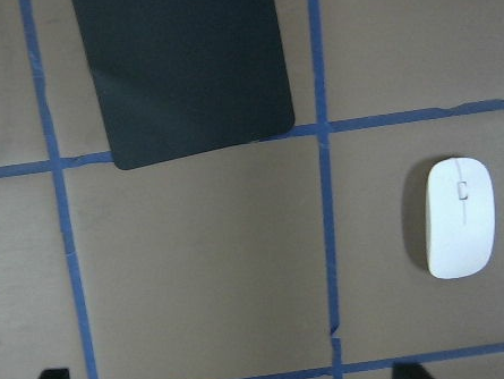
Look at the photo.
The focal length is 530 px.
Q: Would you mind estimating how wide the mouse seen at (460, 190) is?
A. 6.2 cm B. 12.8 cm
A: A
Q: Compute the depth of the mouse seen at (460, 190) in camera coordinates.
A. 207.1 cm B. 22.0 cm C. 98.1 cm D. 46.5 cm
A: D
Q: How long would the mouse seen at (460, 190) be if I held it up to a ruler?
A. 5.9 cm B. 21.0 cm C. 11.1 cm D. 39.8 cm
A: C
